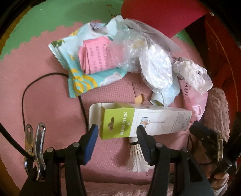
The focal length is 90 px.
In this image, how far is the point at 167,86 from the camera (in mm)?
183

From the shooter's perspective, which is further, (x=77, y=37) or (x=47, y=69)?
(x=47, y=69)

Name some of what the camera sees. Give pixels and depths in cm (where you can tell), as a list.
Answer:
- shuttlecock [135, 153]: 15.6 cm
- pink foam mat [45, 105]: 15.1 cm
- black cable [24, 93]
- teal wrapper [78, 81]: 13.6 cm

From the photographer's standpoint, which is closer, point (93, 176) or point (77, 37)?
point (77, 37)

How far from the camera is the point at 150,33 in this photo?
0.495ft

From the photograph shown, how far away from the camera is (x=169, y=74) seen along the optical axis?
180mm

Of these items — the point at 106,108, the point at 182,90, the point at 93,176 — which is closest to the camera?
the point at 106,108

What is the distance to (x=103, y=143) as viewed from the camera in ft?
0.560

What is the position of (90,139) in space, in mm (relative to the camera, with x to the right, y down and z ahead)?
(-26, 36, 84)

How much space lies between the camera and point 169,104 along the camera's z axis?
19.5 centimetres

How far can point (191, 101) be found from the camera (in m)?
0.185

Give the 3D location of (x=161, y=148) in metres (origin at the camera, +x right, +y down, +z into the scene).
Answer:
(0.039, 0.040, 0.067)

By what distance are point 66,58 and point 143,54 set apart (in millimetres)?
134

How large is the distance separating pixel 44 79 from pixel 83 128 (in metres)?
0.142

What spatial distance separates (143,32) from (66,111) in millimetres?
231

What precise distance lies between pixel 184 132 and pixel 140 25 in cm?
32.1

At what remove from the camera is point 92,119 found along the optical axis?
0.147 meters

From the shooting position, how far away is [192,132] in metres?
0.138
